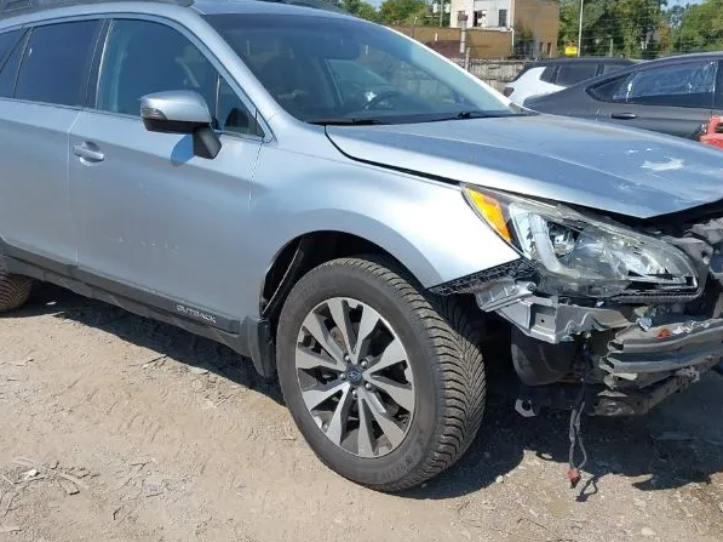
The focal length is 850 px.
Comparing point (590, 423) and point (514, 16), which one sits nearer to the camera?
point (590, 423)

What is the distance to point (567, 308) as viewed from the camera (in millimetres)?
2705

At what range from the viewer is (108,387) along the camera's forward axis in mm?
4181

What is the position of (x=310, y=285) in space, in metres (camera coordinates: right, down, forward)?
(-0.19, 0.06, 3.25)

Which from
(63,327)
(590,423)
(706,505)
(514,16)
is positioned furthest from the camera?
(514,16)

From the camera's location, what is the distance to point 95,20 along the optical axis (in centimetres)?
424

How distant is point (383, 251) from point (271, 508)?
104 cm

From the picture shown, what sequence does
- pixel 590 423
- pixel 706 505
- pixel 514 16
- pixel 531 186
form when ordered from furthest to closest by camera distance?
pixel 514 16
pixel 590 423
pixel 706 505
pixel 531 186

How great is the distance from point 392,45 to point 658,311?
2.24 m

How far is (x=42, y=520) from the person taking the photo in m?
3.04

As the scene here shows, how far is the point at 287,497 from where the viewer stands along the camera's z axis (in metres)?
3.25

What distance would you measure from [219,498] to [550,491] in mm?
1270

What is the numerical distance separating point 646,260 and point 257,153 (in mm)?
1532

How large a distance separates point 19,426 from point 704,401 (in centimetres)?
316

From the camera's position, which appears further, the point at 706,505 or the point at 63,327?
the point at 63,327

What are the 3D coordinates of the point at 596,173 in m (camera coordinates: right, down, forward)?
(0.80, -0.33, 2.95)

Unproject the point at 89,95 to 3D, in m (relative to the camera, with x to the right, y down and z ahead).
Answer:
(-1.36, -0.88, 4.15)

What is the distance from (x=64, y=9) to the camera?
4500mm

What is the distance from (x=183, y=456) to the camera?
11.6 ft

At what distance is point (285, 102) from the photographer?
350 cm

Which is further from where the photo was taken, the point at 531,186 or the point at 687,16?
the point at 687,16

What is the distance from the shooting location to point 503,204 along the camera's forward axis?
282 centimetres

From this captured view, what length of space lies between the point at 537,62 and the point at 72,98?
30.9 feet
